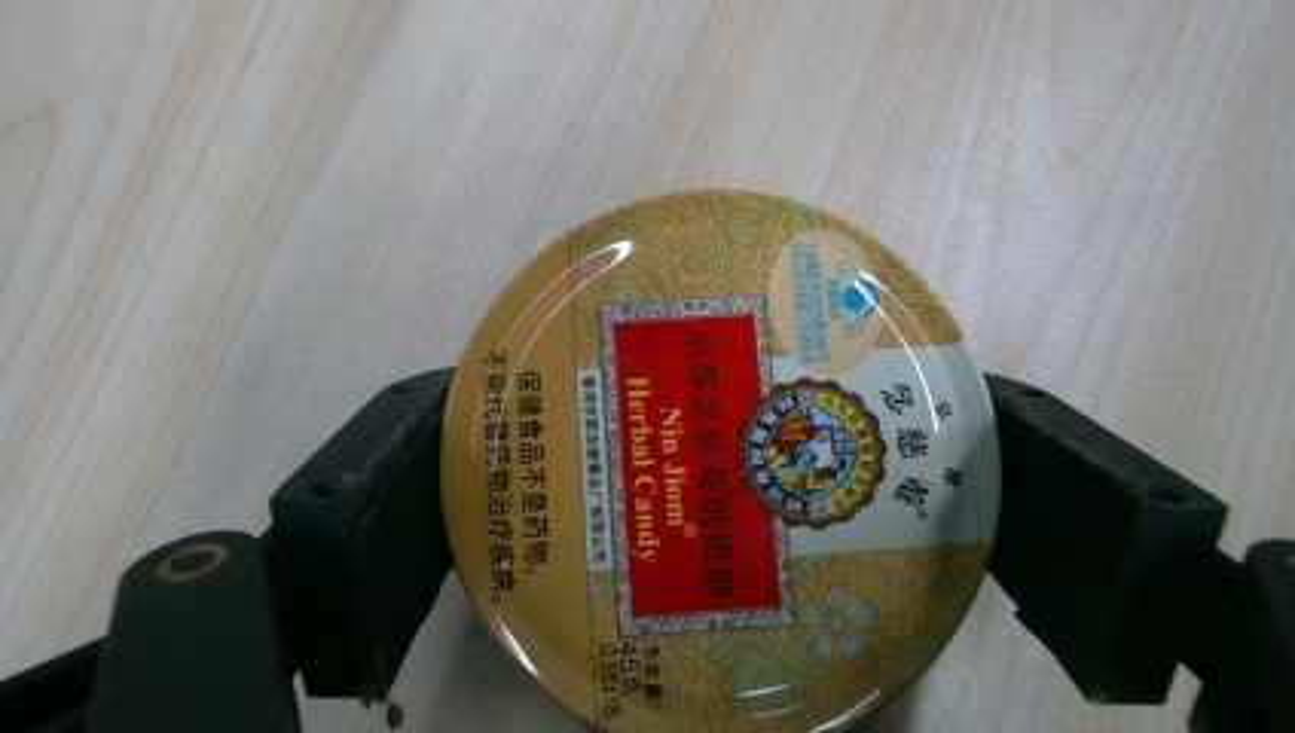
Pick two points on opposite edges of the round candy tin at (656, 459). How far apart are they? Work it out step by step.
Actual size: about 6.1 cm
Opposite edges: (444, 459), (997, 459)
Apparent size = 997 - 444 = 553 px
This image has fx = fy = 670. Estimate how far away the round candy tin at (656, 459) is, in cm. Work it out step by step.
Distance = focal length * actual size / apparent size = 670 * 6.1 / 553 = 7.4 cm
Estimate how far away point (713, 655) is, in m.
0.08
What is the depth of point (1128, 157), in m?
0.12
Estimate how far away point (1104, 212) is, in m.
0.11
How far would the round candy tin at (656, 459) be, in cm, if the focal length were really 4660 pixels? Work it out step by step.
Distance = focal length * actual size / apparent size = 4660 * 6.1 / 553 = 51.4 cm
